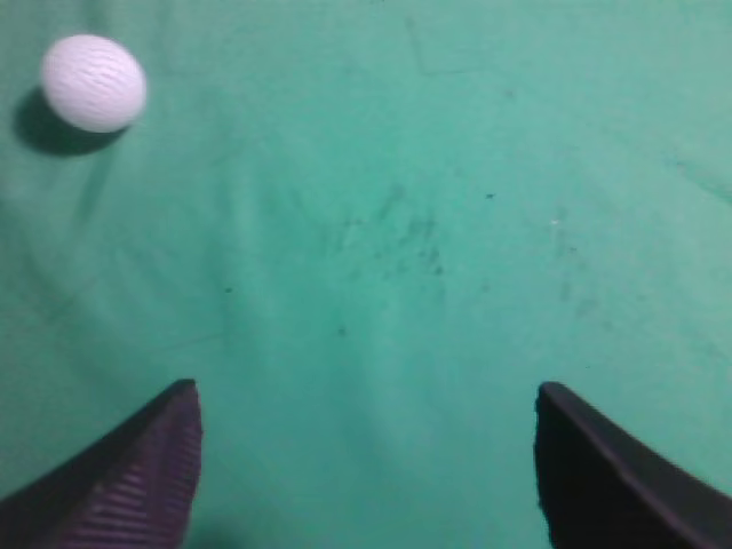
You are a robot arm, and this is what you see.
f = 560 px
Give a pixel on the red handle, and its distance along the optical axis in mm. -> can't see any red handle
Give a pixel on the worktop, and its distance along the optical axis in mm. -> (459,230), 261 mm
